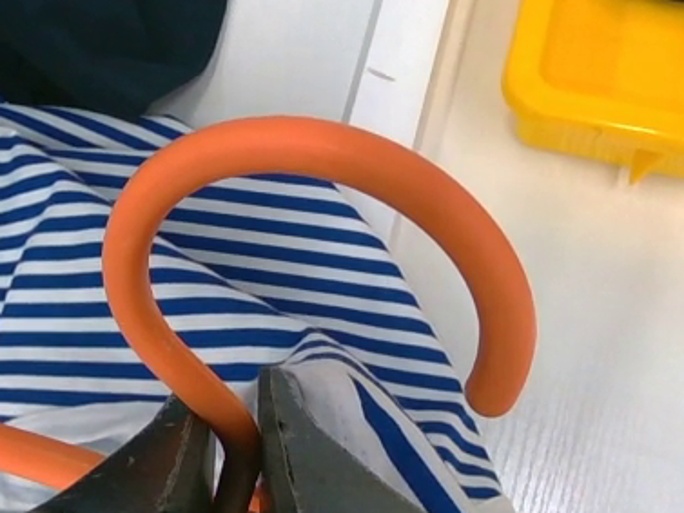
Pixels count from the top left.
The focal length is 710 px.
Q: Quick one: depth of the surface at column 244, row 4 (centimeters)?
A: 34.3 centimeters
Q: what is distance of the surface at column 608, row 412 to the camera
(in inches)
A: 11.6 inches
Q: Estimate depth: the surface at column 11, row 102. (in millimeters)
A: 309 millimeters
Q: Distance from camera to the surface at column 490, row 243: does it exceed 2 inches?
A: yes
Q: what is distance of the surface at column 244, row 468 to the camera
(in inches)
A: 4.5 inches
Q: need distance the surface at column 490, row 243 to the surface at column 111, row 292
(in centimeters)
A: 5.2 centimeters
